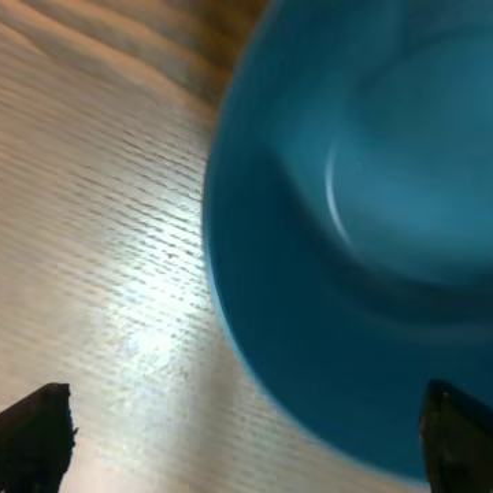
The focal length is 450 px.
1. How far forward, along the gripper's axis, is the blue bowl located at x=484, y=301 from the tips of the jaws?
7.1 centimeters
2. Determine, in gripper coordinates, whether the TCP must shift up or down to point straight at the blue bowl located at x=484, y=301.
down
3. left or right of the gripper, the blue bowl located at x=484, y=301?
right
